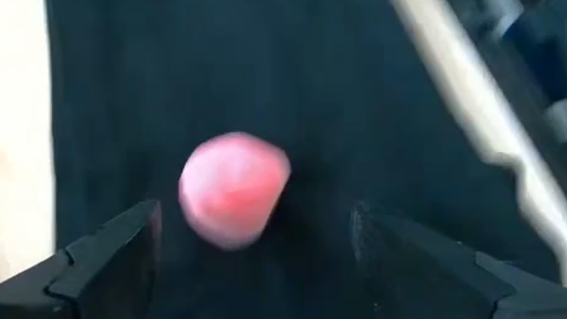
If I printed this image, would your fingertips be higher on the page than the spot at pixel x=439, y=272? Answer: yep
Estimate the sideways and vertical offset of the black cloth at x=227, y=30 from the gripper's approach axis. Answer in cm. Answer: left 1.1cm, up 4.5cm
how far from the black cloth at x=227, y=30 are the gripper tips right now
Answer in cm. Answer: 9.4cm
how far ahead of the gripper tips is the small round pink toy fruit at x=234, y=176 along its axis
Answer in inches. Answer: 0.7in
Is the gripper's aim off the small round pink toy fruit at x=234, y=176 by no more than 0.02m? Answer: yep
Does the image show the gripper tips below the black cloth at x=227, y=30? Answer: yep
